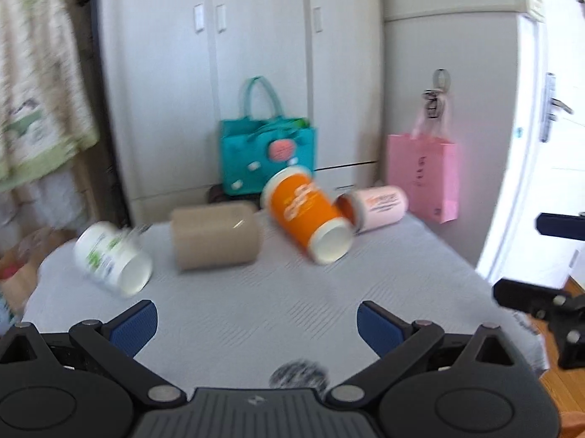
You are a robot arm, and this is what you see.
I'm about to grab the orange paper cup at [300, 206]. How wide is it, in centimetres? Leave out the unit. 7
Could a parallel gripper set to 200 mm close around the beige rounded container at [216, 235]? yes
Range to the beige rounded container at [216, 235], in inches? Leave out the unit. 14
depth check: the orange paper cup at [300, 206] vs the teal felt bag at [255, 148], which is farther teal felt bag
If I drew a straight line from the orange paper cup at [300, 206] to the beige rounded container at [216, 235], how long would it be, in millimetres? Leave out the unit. 118
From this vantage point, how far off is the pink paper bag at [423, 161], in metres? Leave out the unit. 0.93
